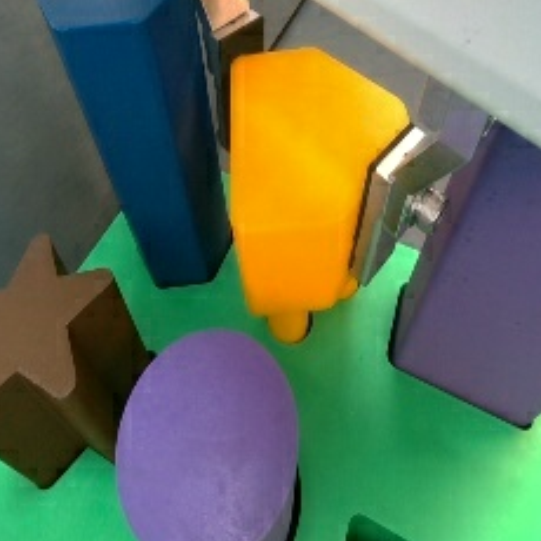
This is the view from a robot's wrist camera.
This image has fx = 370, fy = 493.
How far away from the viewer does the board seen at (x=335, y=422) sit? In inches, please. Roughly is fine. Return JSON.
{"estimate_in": 6}
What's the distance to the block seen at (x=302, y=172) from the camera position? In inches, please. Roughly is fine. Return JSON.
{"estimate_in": 5}
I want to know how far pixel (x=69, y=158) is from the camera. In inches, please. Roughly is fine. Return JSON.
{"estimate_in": 9}
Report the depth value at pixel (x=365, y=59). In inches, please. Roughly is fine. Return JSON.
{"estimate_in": 15}
